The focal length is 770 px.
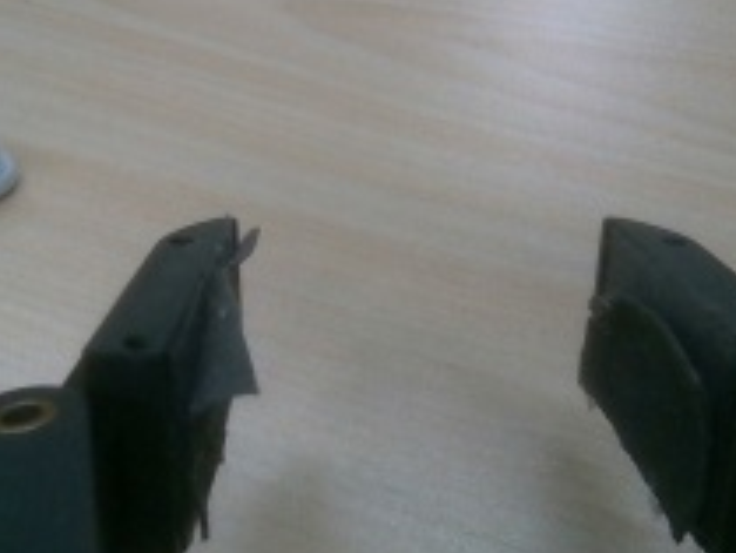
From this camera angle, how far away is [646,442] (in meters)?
0.084

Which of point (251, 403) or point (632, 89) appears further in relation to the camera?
point (632, 89)

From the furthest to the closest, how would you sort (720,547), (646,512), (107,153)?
(107,153) > (646,512) > (720,547)

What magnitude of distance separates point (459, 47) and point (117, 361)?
13.3cm

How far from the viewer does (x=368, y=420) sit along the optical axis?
4.96 inches

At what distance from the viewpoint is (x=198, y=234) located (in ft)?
0.303

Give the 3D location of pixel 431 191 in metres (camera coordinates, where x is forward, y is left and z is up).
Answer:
(0.152, -0.013, 0.017)

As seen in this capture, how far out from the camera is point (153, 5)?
194mm

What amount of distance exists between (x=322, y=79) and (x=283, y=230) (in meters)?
0.044

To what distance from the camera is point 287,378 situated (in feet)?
0.431

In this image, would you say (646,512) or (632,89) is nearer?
(646,512)

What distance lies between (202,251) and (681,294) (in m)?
0.051

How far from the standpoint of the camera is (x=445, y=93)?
0.552 feet

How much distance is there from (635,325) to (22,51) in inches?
6.53

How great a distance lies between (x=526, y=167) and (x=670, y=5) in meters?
0.065

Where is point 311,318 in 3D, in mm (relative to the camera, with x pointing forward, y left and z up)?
(137, 10, -7)

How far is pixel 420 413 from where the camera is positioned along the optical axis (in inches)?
4.97

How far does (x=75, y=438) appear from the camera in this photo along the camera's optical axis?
6.1 centimetres

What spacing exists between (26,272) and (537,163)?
0.103 meters

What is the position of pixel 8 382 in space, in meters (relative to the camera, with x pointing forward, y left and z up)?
(0.133, 0.063, -0.018)

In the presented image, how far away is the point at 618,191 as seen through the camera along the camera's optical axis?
149mm

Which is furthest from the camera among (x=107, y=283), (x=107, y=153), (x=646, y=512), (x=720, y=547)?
(x=107, y=153)

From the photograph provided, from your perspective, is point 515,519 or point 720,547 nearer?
point 720,547
